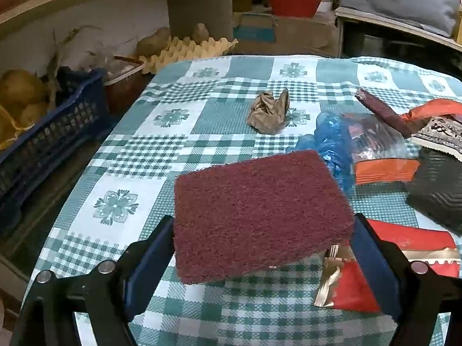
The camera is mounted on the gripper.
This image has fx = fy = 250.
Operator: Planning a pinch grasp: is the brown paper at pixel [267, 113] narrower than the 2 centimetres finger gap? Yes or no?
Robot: no
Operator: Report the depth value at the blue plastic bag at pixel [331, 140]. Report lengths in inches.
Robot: Approximately 8.4 inches.
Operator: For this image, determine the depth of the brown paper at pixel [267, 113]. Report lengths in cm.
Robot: Around 27.0 centimetres.
